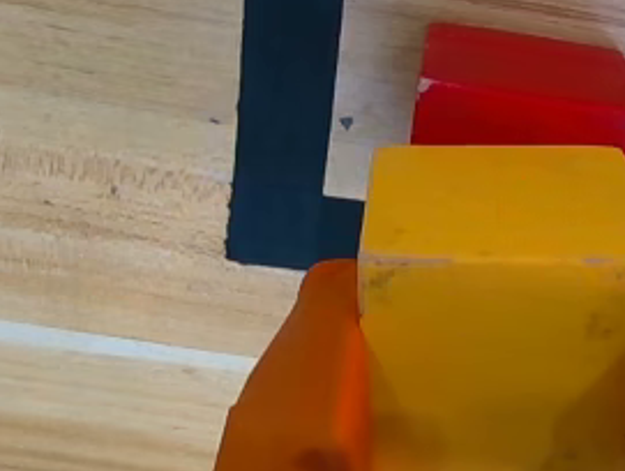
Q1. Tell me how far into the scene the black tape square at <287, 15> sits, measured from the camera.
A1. 18.7 cm.

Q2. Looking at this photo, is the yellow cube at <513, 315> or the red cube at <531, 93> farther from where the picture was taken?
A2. The red cube.

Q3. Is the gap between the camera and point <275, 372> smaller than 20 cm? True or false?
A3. True.

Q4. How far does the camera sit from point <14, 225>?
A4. 22.1 cm.

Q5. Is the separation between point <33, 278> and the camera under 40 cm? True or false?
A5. True.

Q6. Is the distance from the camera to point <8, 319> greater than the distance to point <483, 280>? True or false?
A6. True.

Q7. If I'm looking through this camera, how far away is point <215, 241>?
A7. 21.4 cm.

